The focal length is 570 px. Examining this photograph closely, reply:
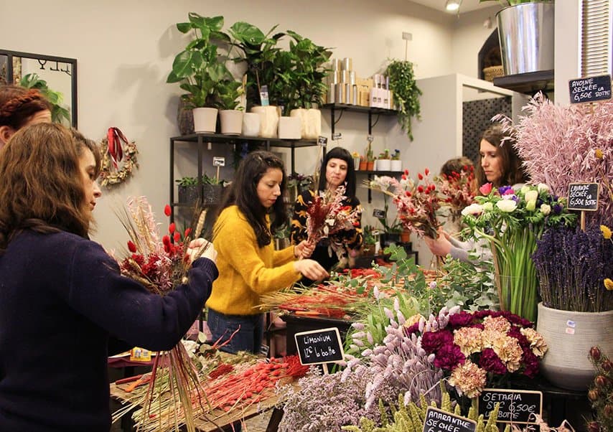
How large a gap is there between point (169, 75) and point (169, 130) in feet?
1.47

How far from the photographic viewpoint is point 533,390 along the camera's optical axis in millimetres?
1340

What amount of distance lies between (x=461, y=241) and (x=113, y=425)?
2.05 m

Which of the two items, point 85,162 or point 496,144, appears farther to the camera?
point 496,144

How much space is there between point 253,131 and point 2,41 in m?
1.84

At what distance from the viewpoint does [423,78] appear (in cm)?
635

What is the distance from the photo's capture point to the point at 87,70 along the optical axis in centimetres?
408

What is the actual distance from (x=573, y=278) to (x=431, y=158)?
16.0 ft

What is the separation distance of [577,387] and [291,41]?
13.8 feet

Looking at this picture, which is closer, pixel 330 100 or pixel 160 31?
pixel 160 31

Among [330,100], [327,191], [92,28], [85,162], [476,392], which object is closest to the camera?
[476,392]

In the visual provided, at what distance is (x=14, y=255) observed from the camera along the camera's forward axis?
1325 millimetres

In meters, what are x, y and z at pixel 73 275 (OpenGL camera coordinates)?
(-0.52, -0.13, -1.28)

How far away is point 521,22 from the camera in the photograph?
2100 millimetres

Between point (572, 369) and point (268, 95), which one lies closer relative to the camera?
point (572, 369)

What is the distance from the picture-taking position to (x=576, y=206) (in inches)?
53.4

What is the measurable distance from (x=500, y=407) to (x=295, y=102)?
157 inches

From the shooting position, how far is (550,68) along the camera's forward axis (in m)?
2.12

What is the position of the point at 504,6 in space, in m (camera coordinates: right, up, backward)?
(0.79, 0.84, -2.29)

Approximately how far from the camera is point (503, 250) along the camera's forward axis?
1.53 m

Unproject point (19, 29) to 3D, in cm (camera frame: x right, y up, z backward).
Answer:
(-189, 123, -376)

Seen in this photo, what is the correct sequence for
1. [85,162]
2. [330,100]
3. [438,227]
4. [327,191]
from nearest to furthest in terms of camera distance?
[85,162], [438,227], [327,191], [330,100]

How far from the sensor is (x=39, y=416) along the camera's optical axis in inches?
52.2
